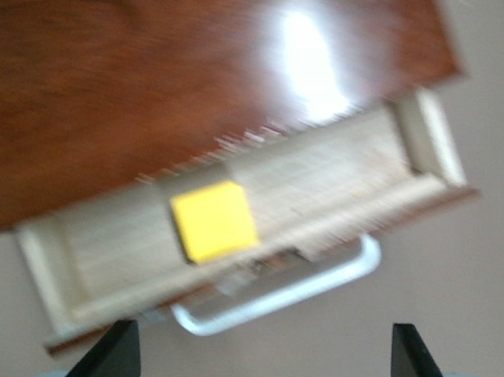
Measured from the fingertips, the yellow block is 21cm away.
